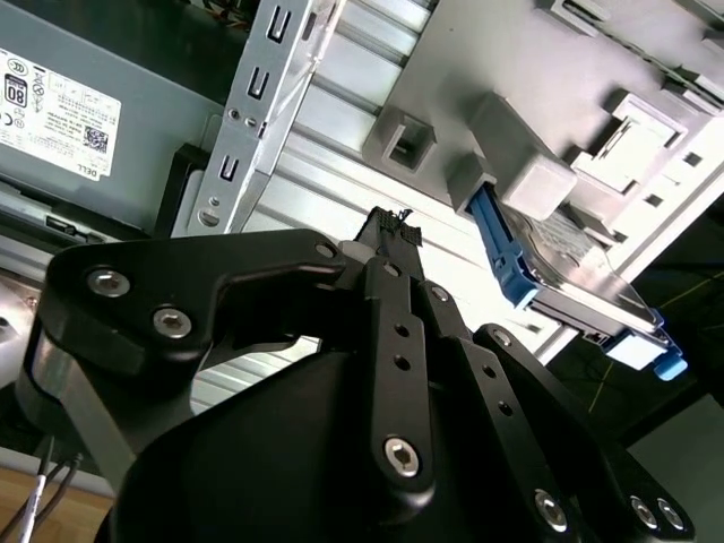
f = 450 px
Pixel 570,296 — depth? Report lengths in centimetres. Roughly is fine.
24

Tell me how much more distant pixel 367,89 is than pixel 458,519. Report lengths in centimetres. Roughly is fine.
26

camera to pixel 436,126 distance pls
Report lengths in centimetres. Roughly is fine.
34

